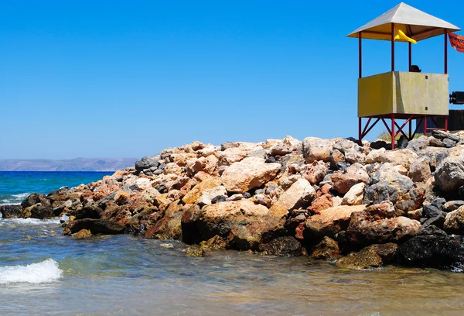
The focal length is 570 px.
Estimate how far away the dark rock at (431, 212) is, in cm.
1063.3
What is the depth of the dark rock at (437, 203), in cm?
1086.7
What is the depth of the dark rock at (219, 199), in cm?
1348.4
